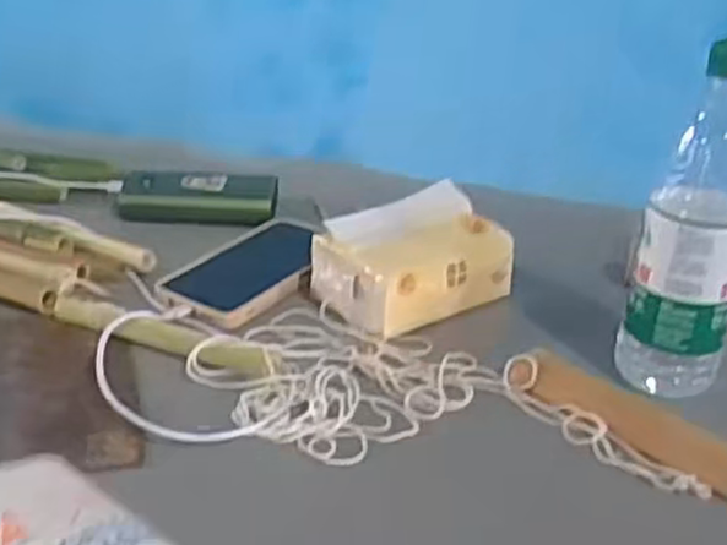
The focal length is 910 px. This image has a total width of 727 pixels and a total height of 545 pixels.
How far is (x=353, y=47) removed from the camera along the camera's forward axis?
1.35 meters

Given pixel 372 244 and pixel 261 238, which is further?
pixel 261 238

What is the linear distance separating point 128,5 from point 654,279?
1157mm

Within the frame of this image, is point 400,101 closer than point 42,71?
Yes

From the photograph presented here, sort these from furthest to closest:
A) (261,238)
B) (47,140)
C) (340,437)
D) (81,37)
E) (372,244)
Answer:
(81,37) → (47,140) → (261,238) → (372,244) → (340,437)

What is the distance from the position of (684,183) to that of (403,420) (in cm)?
22.2

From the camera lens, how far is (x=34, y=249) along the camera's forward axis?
72.6 cm

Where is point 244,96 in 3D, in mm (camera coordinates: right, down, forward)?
(-193, -286, 1461)

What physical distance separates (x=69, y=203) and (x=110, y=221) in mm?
49

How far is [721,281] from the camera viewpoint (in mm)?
581

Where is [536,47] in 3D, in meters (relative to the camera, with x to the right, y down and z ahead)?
(0.231, -0.304, 1.251)

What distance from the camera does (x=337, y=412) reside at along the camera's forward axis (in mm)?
571

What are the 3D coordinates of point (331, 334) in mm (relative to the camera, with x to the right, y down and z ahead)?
(-24, 45, 660)

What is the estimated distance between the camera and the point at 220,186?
32.93 inches

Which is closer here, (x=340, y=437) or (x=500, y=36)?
(x=340, y=437)

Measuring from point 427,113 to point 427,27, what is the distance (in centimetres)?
12.1

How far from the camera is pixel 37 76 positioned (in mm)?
1613

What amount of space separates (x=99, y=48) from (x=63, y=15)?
9.1 centimetres

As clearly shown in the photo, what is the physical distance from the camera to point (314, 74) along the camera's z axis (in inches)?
54.72

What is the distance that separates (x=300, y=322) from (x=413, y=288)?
0.09 metres

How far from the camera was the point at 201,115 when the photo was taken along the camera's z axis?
150.4cm

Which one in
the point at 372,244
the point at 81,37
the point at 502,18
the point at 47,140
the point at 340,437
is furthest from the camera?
the point at 81,37

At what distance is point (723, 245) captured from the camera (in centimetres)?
57.3
